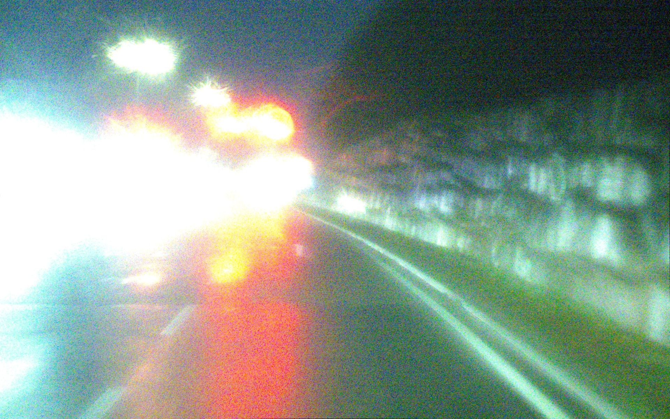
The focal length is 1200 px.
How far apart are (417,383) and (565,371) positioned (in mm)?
1215

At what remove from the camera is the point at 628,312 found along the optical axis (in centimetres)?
1115

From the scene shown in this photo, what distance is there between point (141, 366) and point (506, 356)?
315 cm

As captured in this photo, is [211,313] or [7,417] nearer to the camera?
[7,417]

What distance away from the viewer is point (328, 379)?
30.4 ft

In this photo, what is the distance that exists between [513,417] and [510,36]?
89.4ft

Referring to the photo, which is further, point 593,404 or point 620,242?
point 620,242

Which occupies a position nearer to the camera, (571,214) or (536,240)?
(571,214)

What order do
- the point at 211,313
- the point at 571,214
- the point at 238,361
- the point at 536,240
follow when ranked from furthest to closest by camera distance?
the point at 536,240, the point at 571,214, the point at 211,313, the point at 238,361

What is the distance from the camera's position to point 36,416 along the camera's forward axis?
7.68m

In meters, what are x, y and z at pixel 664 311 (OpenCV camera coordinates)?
(2.88, 0.92, 10.39)

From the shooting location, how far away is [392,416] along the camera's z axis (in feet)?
25.8

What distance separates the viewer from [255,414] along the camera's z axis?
7797 millimetres

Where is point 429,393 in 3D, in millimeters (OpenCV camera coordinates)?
(685, 1329, 8514)

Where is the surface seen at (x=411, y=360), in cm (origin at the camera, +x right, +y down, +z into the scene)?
(68, 132, 1027)

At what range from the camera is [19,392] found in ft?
27.9

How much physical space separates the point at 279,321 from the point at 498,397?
460 cm

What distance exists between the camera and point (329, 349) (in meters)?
10.9

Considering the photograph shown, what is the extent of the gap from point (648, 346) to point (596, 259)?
3.26 meters

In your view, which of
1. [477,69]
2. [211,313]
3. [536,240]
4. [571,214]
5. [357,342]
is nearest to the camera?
[357,342]

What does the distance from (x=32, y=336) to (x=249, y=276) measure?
788 centimetres

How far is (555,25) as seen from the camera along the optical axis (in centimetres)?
3047

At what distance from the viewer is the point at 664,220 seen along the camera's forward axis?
10.5 meters
